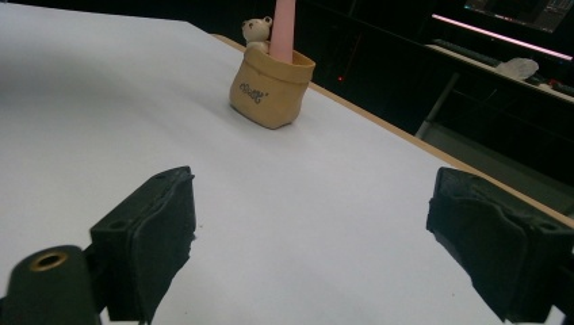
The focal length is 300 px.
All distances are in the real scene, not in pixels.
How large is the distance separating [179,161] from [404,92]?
1.681 m

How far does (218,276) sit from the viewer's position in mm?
166

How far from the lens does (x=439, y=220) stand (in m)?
0.089

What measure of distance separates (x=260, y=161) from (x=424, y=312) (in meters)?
0.173

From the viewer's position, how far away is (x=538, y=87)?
39.85 inches

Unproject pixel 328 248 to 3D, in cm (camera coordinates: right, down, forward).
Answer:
(3.0, 6.1, 20.9)

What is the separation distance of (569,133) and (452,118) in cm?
49.3

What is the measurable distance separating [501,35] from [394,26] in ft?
1.602

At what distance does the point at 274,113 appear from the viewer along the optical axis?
1.063 feet

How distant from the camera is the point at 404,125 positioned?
1728 millimetres

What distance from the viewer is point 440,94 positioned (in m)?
1.560

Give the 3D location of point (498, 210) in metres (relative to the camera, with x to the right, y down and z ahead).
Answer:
(0.051, 0.012, 0.070)

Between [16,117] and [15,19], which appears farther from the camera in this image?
[15,19]

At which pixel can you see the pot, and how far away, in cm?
[271, 87], 31.0 cm

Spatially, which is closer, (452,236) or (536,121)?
(452,236)

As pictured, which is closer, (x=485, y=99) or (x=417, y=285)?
(x=417, y=285)

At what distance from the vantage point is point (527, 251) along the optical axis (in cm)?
6.2

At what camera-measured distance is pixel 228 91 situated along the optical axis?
0.392 metres
